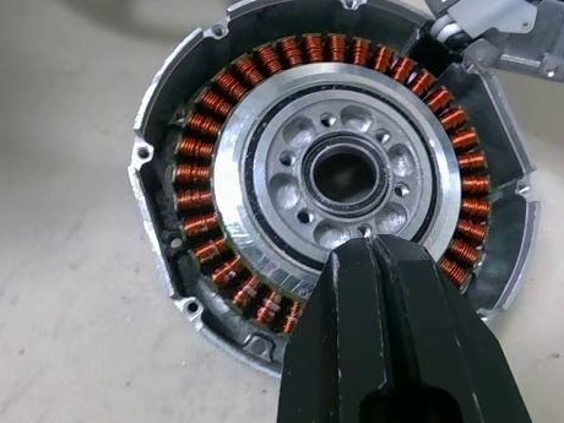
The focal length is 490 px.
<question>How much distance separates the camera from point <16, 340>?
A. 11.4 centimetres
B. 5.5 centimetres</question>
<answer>A</answer>
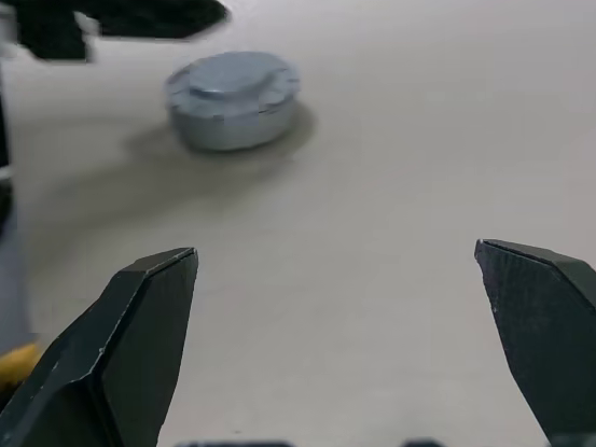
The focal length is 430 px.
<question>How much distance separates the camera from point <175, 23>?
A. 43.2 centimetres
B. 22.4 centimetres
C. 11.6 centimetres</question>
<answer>B</answer>
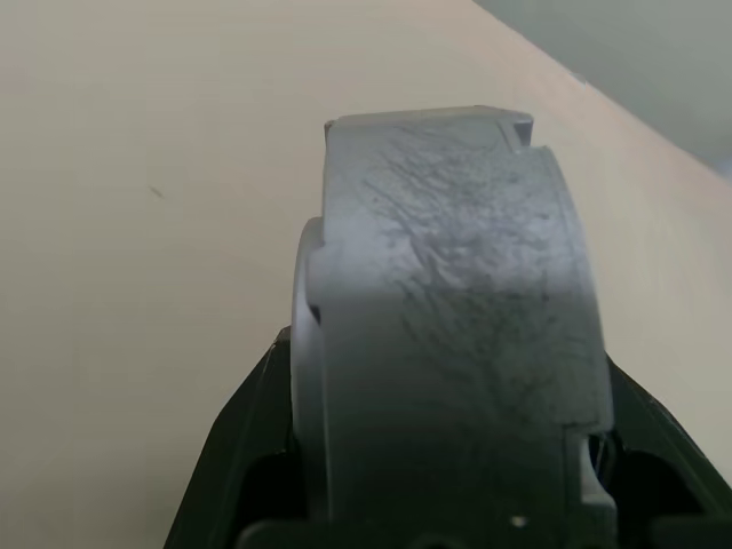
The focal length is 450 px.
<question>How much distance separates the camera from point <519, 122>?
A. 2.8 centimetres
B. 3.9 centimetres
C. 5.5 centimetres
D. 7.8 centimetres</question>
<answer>D</answer>
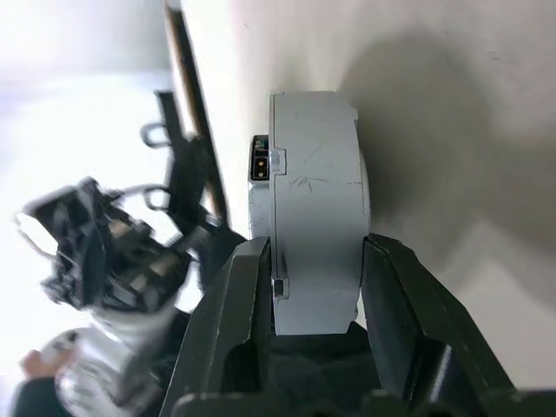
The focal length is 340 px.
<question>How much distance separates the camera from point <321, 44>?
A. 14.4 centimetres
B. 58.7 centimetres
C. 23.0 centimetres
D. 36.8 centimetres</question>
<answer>A</answer>
